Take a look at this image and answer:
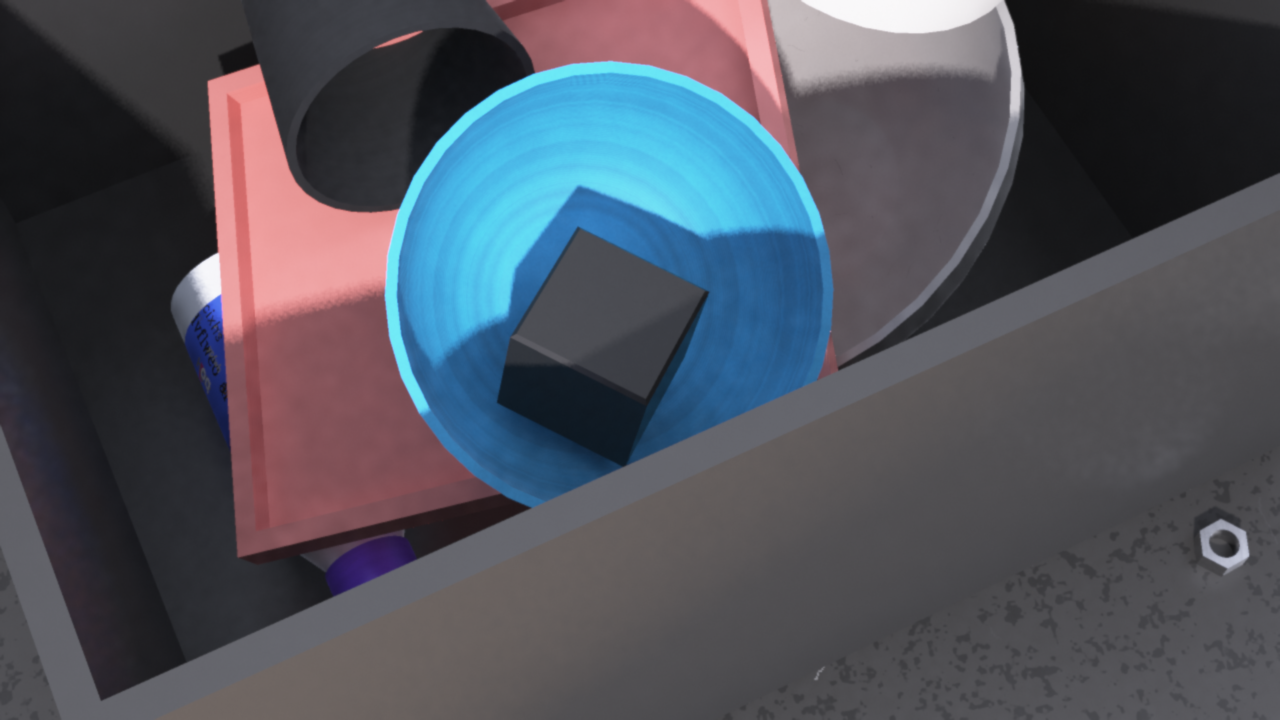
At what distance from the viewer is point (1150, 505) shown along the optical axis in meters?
0.648

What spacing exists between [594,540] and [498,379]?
0.123m

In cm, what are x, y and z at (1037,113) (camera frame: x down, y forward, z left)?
(-9.8, 72.6, -15.8)

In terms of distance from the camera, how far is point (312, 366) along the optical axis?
0.604 metres

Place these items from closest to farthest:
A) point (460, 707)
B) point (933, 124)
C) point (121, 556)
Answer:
point (460, 707) < point (121, 556) < point (933, 124)

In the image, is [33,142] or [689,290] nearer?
[689,290]

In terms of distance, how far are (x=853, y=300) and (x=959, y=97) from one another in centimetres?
7.8

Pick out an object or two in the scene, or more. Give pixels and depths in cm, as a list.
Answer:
- bowl (634, 192): 54.8 cm
- nut (1229, 537): 64.4 cm

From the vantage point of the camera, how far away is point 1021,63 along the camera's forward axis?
726 millimetres

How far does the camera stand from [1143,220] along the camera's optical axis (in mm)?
686

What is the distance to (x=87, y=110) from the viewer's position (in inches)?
26.32

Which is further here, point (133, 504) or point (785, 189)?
point (133, 504)

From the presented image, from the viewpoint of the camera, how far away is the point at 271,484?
0.596 meters

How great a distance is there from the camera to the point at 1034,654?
629 mm

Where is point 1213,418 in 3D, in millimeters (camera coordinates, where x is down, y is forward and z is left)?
(19, 588, -185)

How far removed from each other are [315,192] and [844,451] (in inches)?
8.28

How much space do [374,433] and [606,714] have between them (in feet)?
0.389

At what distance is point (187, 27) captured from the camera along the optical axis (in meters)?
0.656
